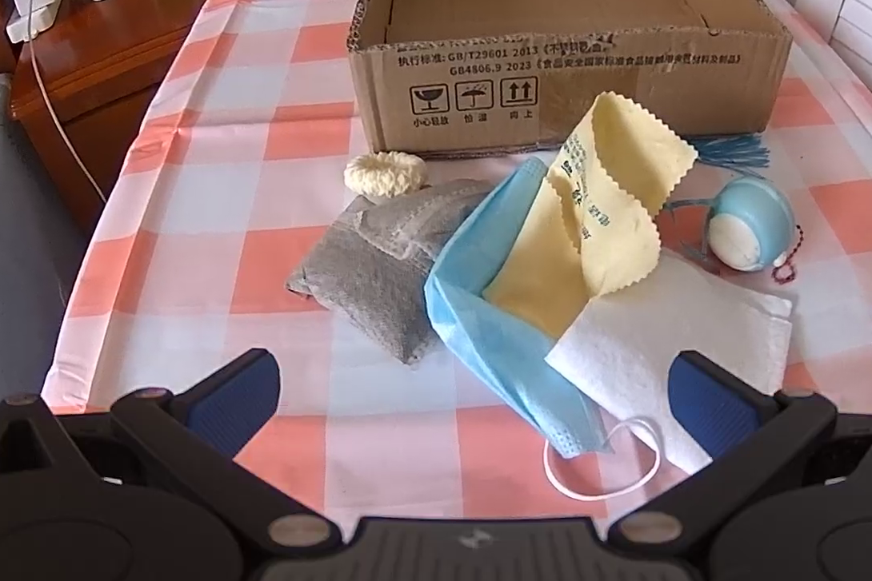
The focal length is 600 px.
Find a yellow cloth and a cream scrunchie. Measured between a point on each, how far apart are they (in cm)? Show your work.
Yellow cloth: at (590, 237), depth ~ 25.4 cm
Cream scrunchie: at (377, 177), depth ~ 31.2 cm
Difference in the image plane ~ 10.6 cm
Depth difference = 31.2 - 25.4 = 5.8 cm
Distance = sqrt(difference in the image plane**2 + depth difference**2) = sqrt(10.6**2 + 5.8**2) = 12.1 cm
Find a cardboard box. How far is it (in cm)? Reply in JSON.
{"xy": [492, 21], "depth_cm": 43.3}
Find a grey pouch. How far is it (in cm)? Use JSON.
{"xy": [368, 267], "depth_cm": 27.6}
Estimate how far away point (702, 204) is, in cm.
32.2
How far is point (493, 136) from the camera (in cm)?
34.0
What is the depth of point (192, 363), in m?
0.26
